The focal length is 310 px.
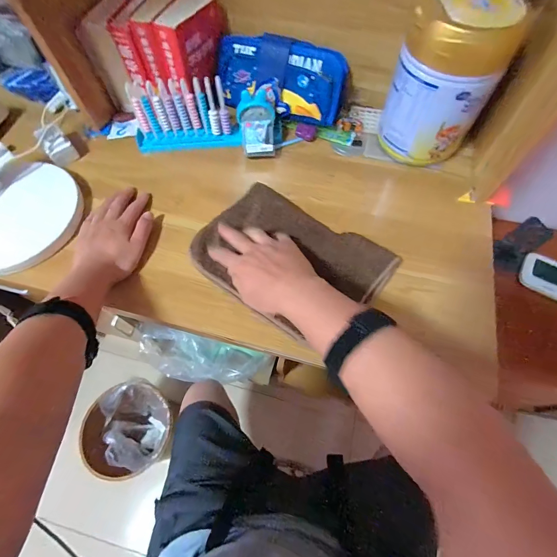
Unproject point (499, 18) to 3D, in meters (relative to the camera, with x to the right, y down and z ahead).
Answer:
(0.245, -0.288, 0.346)

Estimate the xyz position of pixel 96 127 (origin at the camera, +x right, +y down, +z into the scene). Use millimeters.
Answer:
(-327, -270, 561)

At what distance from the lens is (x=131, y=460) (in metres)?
0.739

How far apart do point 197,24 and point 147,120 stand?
0.511 ft

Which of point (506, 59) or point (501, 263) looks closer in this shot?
point (506, 59)

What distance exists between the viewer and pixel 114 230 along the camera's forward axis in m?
0.420

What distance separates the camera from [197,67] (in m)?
0.500

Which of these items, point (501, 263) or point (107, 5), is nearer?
point (107, 5)

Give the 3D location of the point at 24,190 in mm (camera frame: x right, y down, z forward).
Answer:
(-407, -141, 499)

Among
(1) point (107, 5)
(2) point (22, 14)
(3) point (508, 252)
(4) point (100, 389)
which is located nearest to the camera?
(2) point (22, 14)

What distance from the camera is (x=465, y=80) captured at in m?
0.374

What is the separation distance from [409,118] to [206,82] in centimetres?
29.6

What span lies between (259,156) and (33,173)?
364mm

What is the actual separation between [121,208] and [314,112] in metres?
0.338

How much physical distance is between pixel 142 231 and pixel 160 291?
87 mm

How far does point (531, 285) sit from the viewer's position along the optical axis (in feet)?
2.196

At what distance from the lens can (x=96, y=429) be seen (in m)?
0.798

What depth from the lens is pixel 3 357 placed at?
0.248 meters

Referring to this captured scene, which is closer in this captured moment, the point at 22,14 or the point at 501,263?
the point at 22,14

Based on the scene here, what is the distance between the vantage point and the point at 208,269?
0.424 meters

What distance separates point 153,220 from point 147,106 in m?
0.188

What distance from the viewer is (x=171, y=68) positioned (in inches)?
18.60

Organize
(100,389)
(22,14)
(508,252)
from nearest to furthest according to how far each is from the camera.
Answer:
(22,14) → (508,252) → (100,389)
